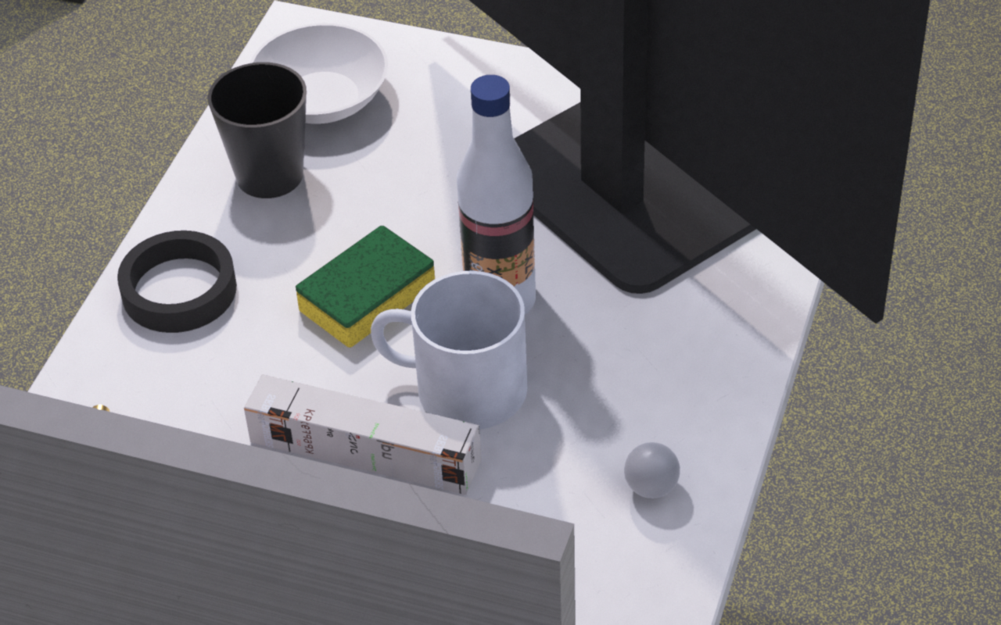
(1) quick check: the monitor at <731, 121> or the bowl at <330, 66> closer to cam?
[a] the bowl [b] the monitor
Solution: b
(2) How far off is point <135, 209> from whoever took this picture?
[a] 1.44 m [b] 2.80 m
Solution: b
(3) which one is more distant point <94, 276> or point <616, 383>
[a] point <616, 383> [b] point <94, 276>
Solution: b
(4) I want to know how far point <367, 165> is from the camera.
[a] 1.87 m [b] 0.54 m [c] 1.00 m
Solution: a
(5) distance from the monitor at <731, 121> to the bowl at <330, 66>?
[a] 0.93 m [b] 0.47 m
Solution: b
(6) For point <874, 563> and point <718, 108>, which is farther from the camera?
[a] point <874, 563> [b] point <718, 108>
Solution: a
